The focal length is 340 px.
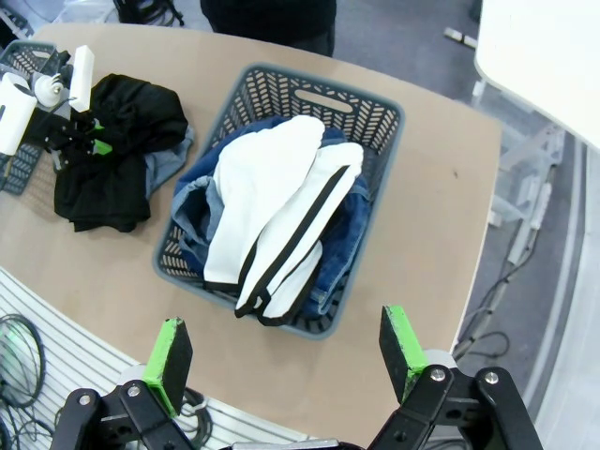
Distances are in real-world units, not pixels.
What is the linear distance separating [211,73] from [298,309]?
0.452 meters

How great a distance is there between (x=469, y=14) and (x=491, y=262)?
154.4 cm

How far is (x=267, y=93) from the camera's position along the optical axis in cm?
47.0

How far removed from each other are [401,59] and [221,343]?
65.21 inches

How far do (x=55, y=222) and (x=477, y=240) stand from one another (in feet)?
2.389

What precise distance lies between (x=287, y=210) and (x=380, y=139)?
0.230 m

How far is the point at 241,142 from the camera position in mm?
380

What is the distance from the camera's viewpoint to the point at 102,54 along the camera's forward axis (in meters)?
0.590

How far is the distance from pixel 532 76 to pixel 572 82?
14.1 cm

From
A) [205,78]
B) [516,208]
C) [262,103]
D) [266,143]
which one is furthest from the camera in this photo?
[516,208]

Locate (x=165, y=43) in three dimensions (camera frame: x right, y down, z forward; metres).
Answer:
(-0.273, -0.386, 0.583)

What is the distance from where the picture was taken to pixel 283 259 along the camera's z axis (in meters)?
0.321

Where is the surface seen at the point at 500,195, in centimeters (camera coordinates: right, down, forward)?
(93.2, -17.5, 139.2)

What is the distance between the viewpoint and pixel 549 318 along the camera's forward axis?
1282 mm

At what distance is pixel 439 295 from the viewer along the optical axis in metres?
0.472

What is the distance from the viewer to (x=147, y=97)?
1.524 feet

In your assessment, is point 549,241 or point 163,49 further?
point 549,241

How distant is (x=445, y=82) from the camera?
1535mm

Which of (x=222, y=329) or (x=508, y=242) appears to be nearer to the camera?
(x=222, y=329)

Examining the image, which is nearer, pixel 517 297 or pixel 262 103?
pixel 262 103

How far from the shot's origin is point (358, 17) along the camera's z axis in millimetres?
1631

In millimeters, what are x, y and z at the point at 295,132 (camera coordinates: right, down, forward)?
(-4, -110, 363)

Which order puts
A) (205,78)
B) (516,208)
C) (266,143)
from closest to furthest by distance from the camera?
(266,143), (205,78), (516,208)
